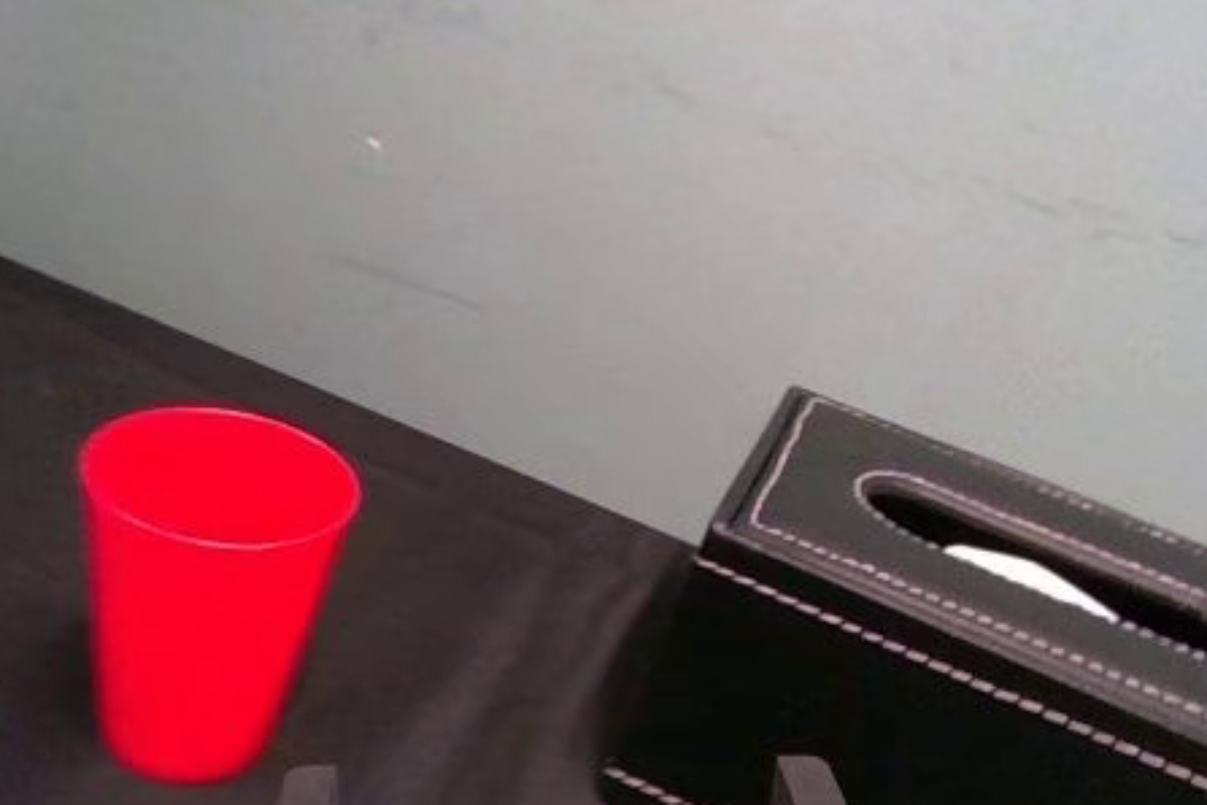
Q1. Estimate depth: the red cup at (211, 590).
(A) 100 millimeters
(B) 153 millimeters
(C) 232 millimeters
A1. (C)

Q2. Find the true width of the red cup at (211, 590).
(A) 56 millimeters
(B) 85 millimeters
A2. (A)

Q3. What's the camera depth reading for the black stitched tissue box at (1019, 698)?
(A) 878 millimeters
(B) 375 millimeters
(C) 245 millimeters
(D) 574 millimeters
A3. (C)

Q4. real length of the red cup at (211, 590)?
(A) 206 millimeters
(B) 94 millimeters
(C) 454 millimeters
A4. (B)

